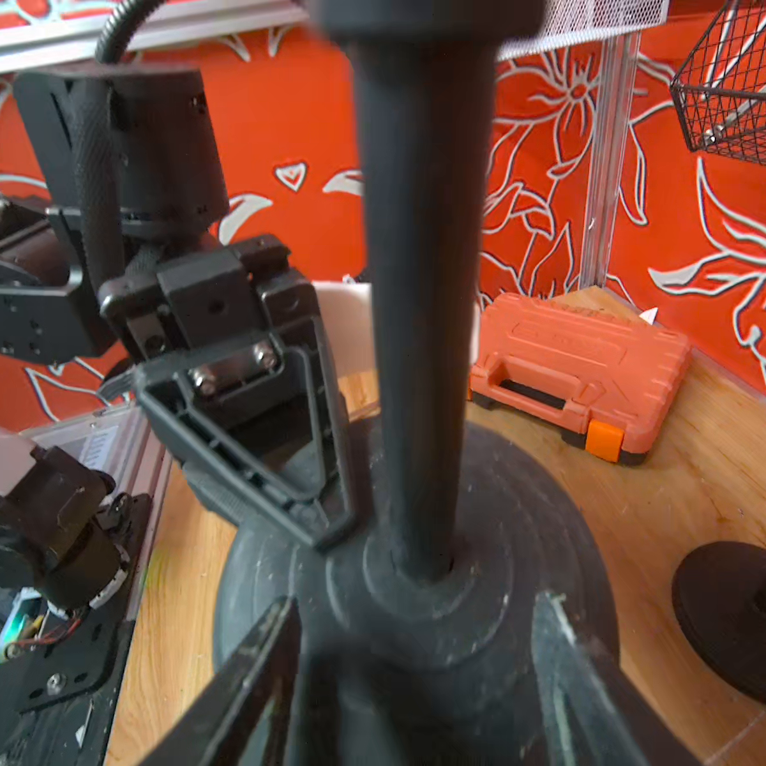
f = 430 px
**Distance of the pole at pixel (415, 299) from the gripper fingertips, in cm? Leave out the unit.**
7.2

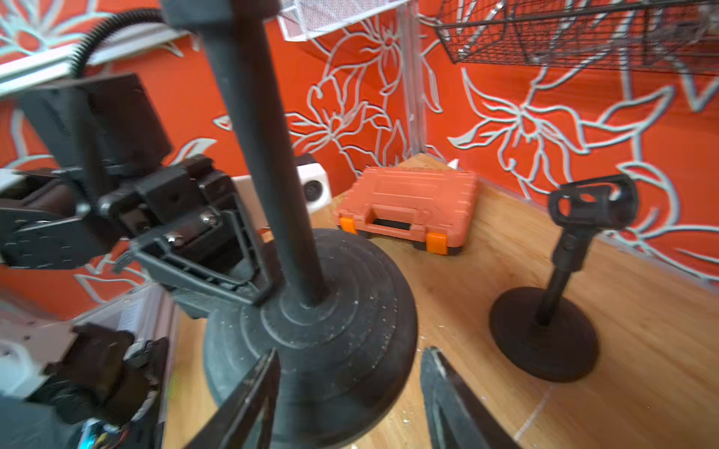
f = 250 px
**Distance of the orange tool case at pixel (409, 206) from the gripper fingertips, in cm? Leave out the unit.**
42.4

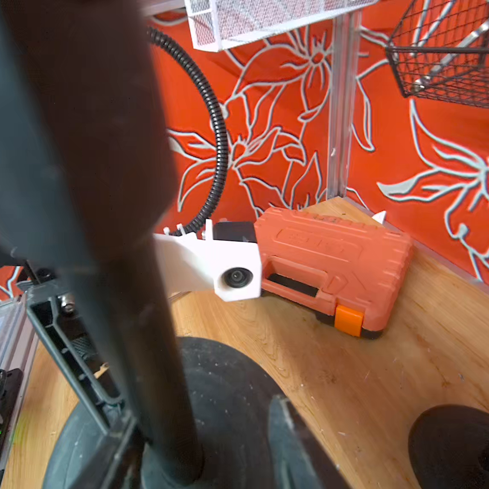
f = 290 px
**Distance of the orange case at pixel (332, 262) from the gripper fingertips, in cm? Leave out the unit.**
41.1

